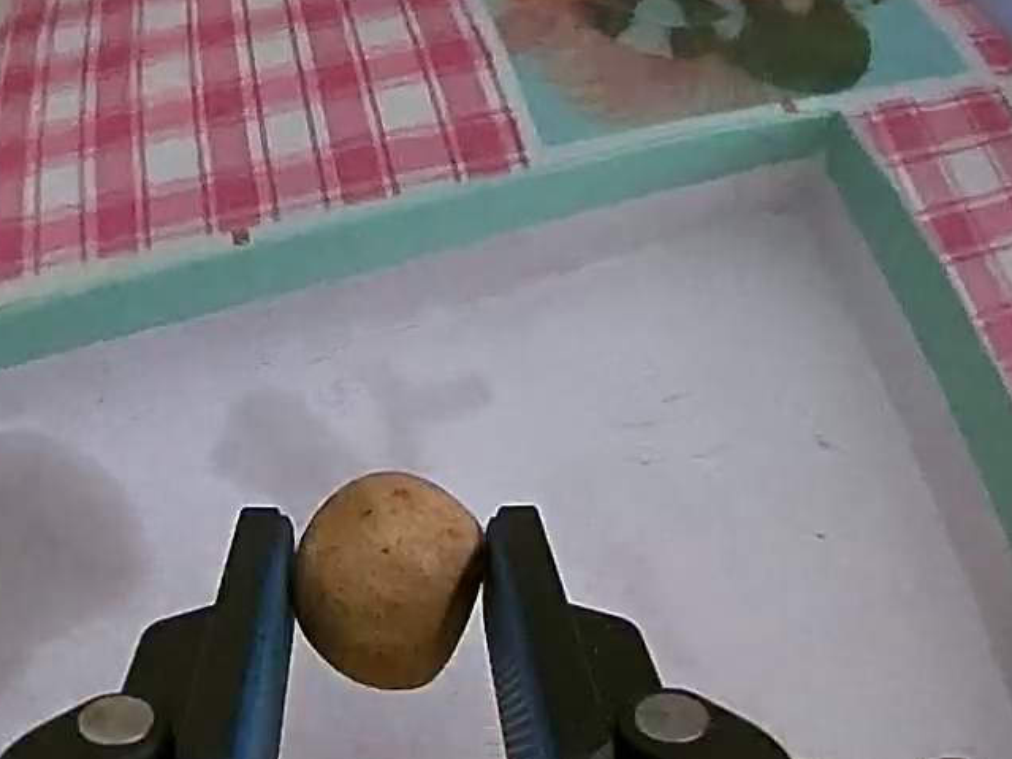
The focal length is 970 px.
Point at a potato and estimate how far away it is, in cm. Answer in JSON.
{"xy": [385, 568], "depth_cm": 10.3}
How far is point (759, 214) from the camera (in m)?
0.176
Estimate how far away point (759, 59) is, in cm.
20.0
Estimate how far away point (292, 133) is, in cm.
20.0
